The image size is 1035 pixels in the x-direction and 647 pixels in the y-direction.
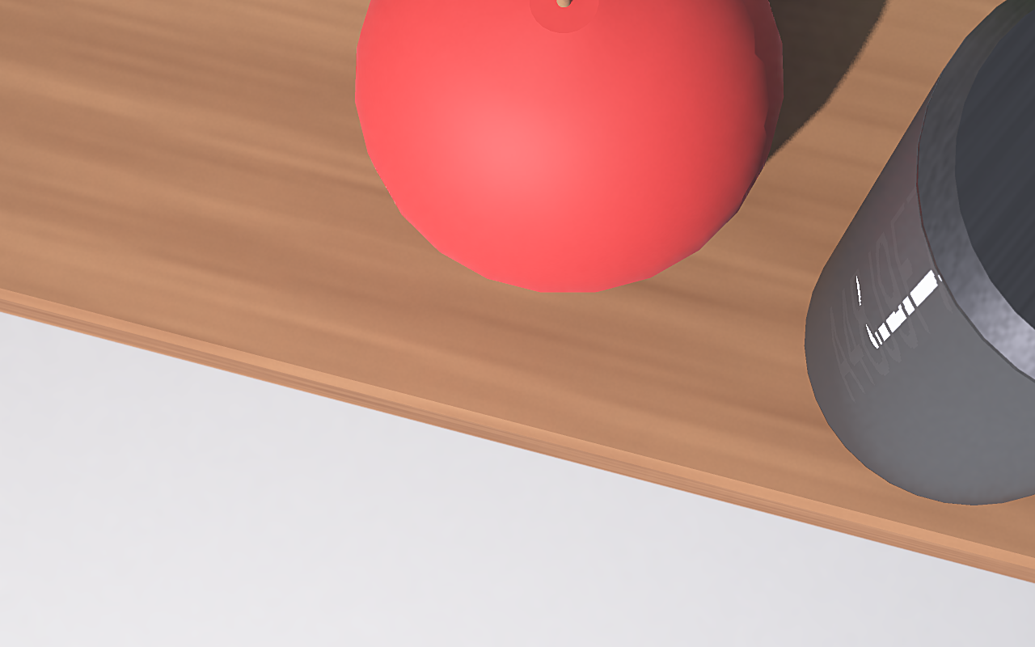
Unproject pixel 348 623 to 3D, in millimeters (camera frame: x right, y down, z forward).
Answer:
(-123, 219, 1103)

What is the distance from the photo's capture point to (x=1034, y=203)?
0.20 m

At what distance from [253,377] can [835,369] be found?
0.453 feet

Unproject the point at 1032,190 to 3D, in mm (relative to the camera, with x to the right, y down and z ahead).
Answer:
(68, -17, 198)

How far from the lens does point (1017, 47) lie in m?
0.20

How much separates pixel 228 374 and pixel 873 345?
940mm

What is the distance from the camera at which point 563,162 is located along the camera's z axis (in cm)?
25.8

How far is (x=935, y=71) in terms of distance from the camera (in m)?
0.33

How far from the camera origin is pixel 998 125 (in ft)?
0.66

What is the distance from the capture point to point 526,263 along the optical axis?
0.28 m

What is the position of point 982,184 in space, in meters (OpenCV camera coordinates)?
(0.061, -0.018, 0.199)

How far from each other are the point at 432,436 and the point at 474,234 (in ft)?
2.83

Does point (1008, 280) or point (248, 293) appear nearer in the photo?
point (1008, 280)

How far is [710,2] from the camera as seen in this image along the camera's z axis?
26.2 centimetres

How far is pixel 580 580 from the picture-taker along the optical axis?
1.10 metres

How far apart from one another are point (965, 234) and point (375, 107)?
0.12 meters

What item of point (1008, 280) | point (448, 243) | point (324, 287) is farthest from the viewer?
point (324, 287)

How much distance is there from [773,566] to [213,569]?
0.41m

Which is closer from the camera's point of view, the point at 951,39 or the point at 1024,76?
the point at 1024,76

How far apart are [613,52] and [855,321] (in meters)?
0.06

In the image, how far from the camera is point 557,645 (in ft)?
3.58

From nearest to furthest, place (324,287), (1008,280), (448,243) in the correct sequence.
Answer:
(1008,280) → (448,243) → (324,287)
